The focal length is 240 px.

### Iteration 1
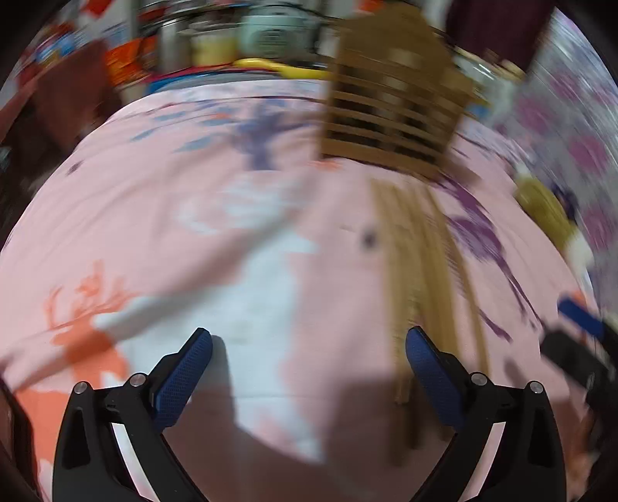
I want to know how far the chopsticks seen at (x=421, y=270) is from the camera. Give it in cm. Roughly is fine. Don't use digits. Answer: Fifteen centimetres

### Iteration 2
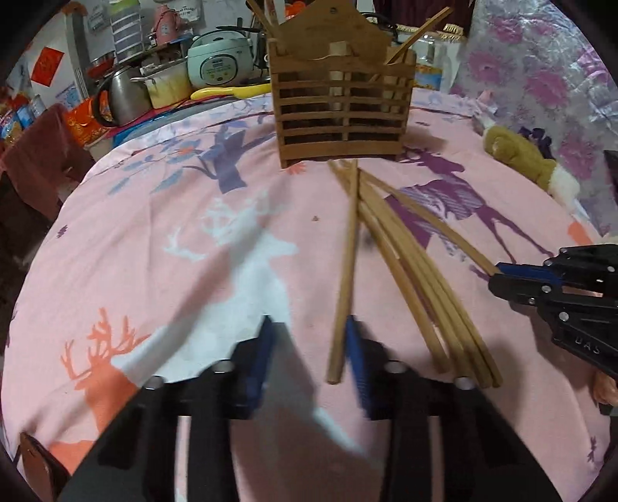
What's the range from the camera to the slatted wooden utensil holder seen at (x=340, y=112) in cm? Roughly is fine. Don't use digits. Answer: Twenty centimetres

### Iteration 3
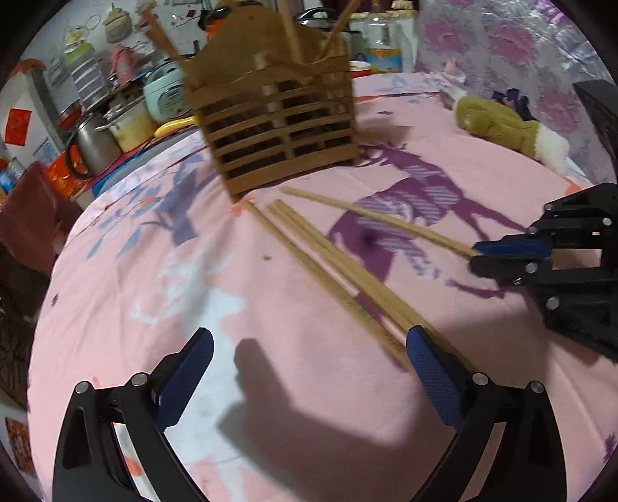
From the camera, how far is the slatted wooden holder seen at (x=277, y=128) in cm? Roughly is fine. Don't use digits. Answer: Nineteen centimetres
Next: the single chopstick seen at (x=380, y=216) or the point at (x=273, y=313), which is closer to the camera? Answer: The point at (x=273, y=313)
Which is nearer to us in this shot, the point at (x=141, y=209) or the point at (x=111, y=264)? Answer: The point at (x=111, y=264)

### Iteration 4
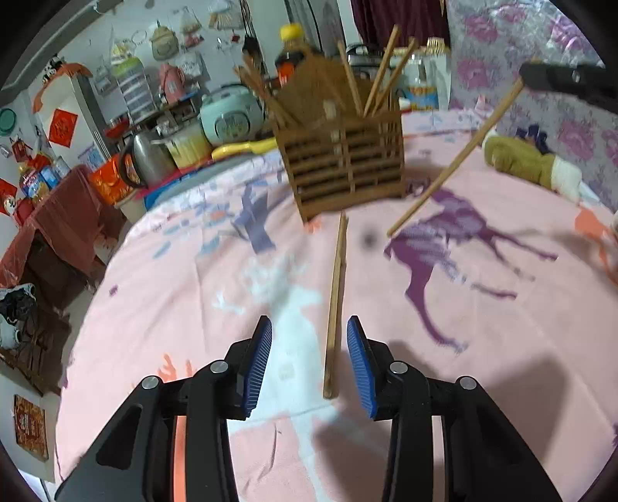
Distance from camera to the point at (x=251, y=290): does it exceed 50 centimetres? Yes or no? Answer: No
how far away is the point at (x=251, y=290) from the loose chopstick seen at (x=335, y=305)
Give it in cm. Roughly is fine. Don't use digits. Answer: Eight centimetres
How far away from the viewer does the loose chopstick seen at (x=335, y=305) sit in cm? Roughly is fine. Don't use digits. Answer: Nineteen centimetres
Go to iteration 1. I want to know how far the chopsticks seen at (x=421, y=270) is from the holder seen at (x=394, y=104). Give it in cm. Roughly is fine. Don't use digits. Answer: Fifteen centimetres
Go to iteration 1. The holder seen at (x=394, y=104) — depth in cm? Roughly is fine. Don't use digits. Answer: Seventeen centimetres
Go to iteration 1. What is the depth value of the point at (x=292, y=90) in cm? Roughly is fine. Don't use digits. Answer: Thirty-five centimetres
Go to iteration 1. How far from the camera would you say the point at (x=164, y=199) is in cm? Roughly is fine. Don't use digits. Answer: Sixteen centimetres
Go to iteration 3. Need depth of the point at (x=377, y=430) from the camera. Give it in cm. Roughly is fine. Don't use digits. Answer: Nine centimetres
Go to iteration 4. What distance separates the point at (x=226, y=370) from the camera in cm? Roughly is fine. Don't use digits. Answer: Seven centimetres
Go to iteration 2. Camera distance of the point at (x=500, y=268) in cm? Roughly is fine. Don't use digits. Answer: Fourteen centimetres
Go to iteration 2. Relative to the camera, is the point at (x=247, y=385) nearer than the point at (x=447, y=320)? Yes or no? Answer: Yes
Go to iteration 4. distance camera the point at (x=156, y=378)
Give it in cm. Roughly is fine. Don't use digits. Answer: Seven centimetres
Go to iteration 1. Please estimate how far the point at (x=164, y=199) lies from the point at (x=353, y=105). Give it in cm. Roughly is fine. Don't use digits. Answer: Eighteen centimetres
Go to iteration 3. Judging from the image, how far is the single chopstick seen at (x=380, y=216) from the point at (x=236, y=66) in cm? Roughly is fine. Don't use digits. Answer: Twenty-one centimetres
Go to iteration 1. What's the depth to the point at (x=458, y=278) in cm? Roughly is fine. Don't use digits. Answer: Sixteen centimetres
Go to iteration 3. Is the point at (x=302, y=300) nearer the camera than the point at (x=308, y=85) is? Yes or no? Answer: Yes
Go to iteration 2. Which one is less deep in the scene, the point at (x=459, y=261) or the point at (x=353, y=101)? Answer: The point at (x=459, y=261)
